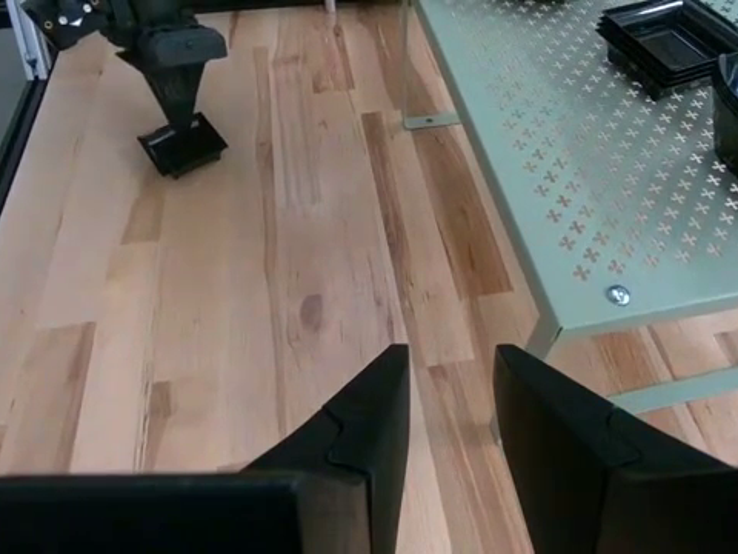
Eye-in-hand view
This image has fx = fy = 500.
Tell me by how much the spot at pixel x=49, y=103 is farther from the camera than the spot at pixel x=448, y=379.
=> approx. 19.0 cm
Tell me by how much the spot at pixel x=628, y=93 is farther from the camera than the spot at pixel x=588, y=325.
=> approx. 8.0 cm
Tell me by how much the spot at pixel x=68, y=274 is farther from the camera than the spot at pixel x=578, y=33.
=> approx. 10.1 cm
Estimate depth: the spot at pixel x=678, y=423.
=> approx. 31.0 cm
